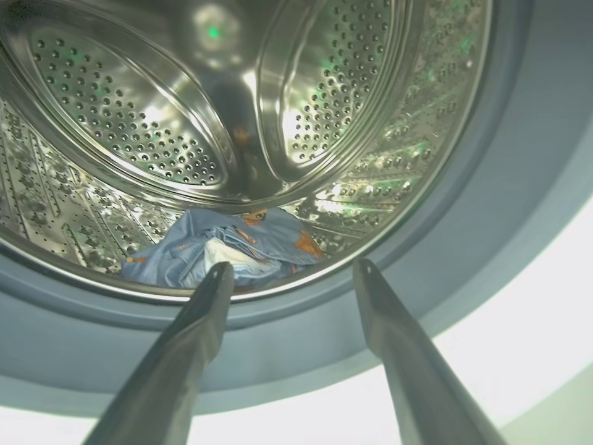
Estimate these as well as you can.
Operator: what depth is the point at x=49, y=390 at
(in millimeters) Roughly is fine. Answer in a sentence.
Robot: I'd say 151 millimeters.
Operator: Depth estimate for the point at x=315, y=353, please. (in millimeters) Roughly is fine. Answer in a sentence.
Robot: I'd estimate 194 millimeters.
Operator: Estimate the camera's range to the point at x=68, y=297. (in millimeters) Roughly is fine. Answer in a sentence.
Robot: Its depth is about 193 millimeters.
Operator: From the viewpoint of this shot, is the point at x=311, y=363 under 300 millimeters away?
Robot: Yes.
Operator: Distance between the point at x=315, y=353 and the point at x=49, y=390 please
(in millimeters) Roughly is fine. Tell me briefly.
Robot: Approximately 143 millimeters.
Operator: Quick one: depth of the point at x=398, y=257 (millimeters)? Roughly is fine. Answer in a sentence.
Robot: The point at x=398, y=257 sits about 194 millimeters away.
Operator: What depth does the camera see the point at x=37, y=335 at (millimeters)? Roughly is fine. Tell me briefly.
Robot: Estimated at 168 millimeters.
